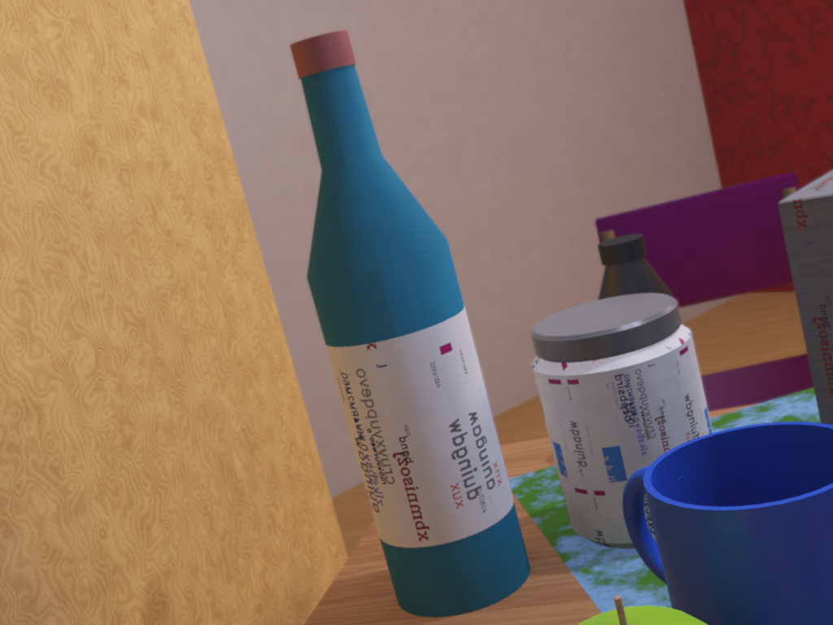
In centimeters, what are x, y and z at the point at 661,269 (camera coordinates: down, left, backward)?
(-9.1, -52.4, -226.4)

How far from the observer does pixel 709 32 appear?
4615 millimetres

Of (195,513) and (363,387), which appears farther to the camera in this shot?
(195,513)

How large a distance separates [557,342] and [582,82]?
12.806 feet

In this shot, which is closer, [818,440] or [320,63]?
[818,440]

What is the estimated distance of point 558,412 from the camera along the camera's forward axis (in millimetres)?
570

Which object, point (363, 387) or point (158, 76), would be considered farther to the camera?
point (158, 76)

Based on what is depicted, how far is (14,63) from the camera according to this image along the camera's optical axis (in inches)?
22.51

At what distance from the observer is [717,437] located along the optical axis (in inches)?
18.31

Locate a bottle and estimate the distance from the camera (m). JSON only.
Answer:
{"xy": [404, 361], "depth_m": 0.524}

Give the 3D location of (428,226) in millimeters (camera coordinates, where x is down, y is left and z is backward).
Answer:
(-43, -6, -536)

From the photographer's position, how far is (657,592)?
519 millimetres

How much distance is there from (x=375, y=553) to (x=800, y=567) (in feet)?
1.06

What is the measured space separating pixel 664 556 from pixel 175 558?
31.8cm

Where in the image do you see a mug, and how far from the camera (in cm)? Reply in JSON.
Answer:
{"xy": [745, 543], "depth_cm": 38.8}

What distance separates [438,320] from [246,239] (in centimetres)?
31.2

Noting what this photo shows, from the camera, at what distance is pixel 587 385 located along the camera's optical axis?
551 mm

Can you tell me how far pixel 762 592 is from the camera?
391mm

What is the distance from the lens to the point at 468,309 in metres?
3.94
